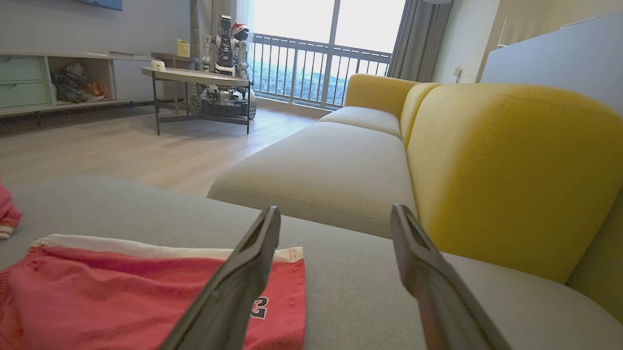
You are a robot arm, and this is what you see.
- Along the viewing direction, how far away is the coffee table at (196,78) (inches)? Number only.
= 83.2
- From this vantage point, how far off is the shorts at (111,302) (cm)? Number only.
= 26.1
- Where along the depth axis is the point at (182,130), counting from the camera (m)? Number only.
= 2.438
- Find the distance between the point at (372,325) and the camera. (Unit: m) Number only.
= 0.293
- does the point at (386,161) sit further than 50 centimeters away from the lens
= Yes.
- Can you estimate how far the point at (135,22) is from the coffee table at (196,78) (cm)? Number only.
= 137.9
